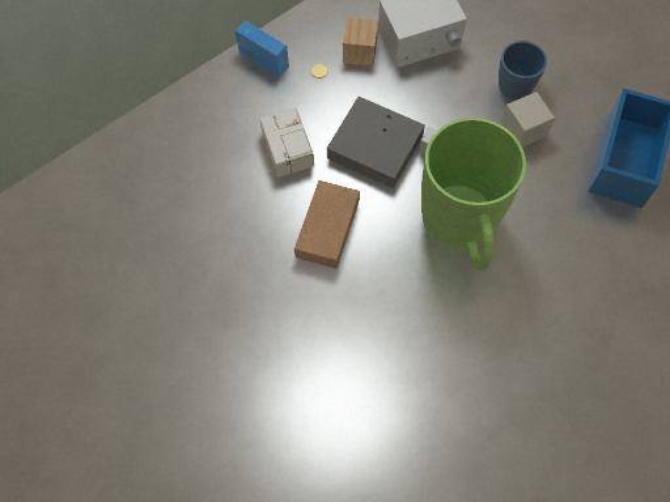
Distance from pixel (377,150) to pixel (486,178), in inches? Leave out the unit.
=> 4.9
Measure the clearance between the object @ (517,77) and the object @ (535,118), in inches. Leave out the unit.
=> 0.5
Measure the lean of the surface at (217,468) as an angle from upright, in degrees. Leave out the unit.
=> 90
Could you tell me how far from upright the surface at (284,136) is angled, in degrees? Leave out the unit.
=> 90
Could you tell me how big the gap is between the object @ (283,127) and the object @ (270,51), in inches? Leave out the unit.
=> 2.6
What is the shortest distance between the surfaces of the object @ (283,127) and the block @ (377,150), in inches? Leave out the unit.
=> 0.6
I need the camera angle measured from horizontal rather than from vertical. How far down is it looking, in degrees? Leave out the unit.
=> 66
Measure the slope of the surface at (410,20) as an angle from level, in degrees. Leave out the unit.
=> 0
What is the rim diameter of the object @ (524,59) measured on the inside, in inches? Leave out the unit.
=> 1.8
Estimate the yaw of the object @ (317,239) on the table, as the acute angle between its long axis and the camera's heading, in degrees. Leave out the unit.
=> 19
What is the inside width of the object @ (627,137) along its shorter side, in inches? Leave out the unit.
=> 2.0
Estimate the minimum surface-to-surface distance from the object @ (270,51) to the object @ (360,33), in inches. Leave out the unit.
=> 2.6
